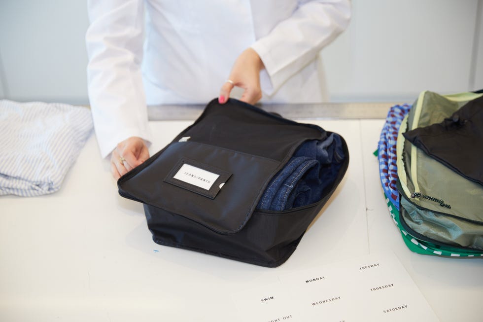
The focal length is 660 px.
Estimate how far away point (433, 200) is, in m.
1.18
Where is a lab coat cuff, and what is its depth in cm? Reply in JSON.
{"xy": [120, 137], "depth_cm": 145.6}
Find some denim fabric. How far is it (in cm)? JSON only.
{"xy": [304, 175], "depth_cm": 124.7}
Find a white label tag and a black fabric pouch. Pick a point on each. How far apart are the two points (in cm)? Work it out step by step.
White label tag: at (196, 176), depth ~ 120.7 cm
Black fabric pouch: at (228, 185), depth ~ 118.5 cm
Gap across the image ~ 6.1 cm
Depth gap = 120.7 - 118.5 = 2.2 cm
Distance = sqrt(gap across the image**2 + depth gap**2) = sqrt(6.1**2 + 2.2**2) = 6.5 cm
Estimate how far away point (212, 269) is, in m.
1.19
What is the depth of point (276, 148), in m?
1.25
